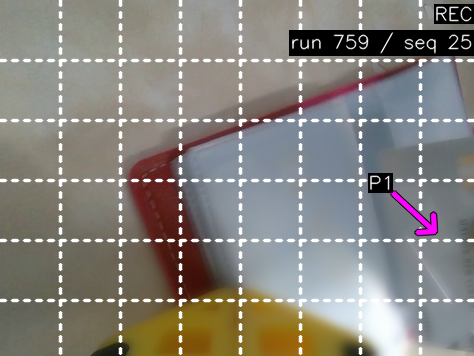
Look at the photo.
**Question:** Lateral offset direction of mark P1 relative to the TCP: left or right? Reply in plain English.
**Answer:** Easy: right.

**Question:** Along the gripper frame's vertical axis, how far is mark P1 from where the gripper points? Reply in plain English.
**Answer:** Move 0.8 cm up.

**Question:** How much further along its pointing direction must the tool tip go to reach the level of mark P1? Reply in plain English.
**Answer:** About 2.4 cm, forward only.

